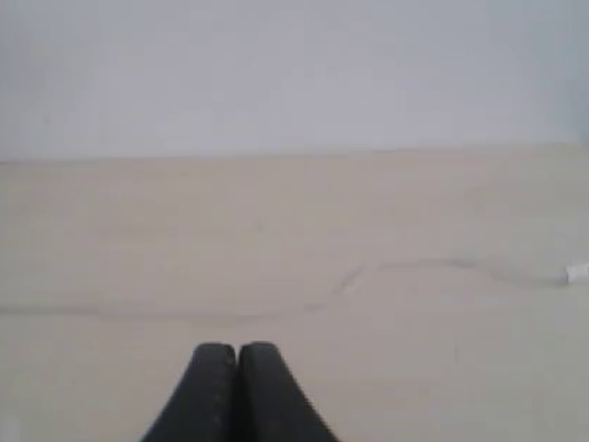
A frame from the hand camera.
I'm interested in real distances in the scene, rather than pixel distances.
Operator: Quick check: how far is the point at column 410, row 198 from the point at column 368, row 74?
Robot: About 13cm.
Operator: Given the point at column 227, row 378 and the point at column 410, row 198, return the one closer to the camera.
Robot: The point at column 227, row 378.
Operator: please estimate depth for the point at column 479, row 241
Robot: About 58cm.
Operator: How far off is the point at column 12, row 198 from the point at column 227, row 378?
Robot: About 58cm.
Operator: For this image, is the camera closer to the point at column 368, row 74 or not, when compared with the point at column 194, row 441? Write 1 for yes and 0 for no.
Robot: 0
